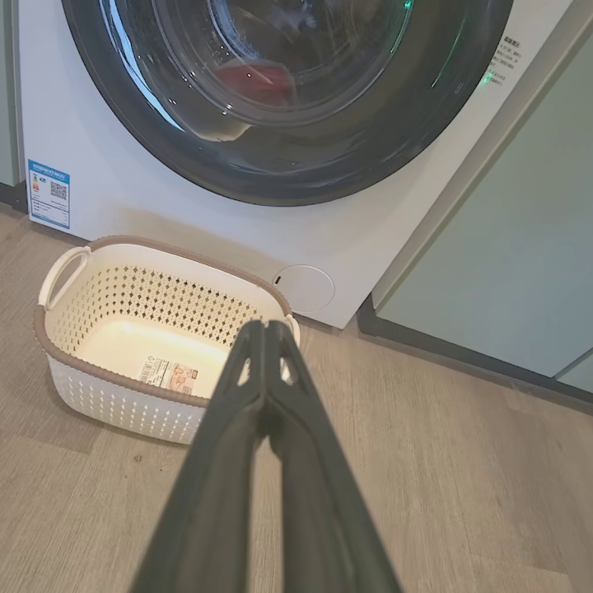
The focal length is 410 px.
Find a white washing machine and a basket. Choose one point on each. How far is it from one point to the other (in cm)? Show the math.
White washing machine: pixel (251, 128), depth ≈ 53.6 cm
Basket: pixel (137, 324), depth ≈ 66.4 cm
Difference across the image ≈ 33.3 cm
Depth difference = 66.4 − 53.6 = 12.8 cm
Straight-line distance = √(difference across the image² + depth difference²) = √(33.3² + 12.8²) = 35.7 cm
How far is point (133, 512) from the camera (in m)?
0.476
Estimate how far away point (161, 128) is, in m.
0.545
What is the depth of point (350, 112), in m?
0.509
